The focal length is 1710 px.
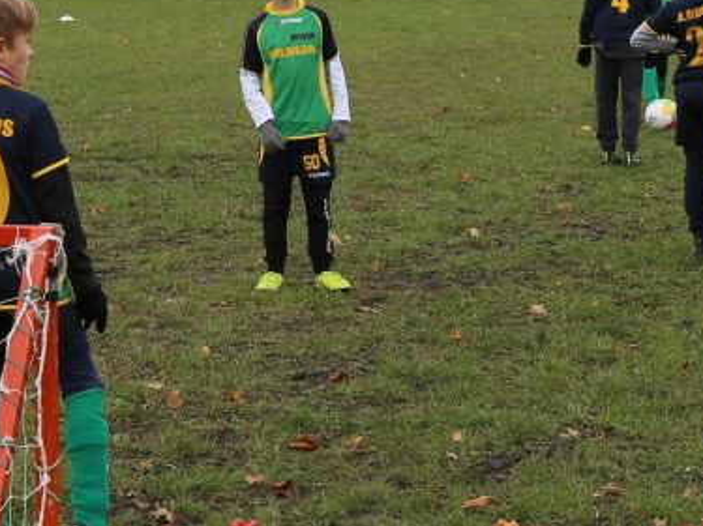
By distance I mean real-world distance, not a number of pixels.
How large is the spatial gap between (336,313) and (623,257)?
205 cm

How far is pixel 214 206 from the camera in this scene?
11.4 metres

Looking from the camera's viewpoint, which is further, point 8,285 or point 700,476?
point 700,476

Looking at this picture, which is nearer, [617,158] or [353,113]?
[617,158]

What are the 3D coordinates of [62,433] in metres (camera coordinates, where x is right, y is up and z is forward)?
(-1.14, -0.67, 6.73)

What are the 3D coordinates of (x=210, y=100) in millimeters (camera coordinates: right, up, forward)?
(-1341, 1555, 16296)

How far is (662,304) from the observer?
29.1 feet

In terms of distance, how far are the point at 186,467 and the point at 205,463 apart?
75mm

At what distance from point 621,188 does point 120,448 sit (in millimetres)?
6081

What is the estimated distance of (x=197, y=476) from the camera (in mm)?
6387

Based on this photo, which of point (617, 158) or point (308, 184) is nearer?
point (308, 184)

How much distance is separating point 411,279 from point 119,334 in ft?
6.14

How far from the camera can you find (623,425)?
6928 millimetres

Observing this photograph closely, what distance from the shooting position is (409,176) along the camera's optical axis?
41.0 ft

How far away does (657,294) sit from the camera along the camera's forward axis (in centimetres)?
907

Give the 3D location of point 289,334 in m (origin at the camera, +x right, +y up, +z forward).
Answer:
(-0.30, -0.35, 8.39)

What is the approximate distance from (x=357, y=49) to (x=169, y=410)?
44.8 feet

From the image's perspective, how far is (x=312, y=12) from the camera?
28.7 feet

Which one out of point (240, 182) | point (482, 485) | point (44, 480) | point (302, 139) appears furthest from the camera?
point (240, 182)

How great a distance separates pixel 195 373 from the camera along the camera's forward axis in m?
7.73

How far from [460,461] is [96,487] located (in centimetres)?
165

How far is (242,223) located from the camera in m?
10.9

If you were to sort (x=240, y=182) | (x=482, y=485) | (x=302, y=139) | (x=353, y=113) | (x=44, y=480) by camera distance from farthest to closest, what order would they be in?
(x=353, y=113) → (x=240, y=182) → (x=302, y=139) → (x=482, y=485) → (x=44, y=480)
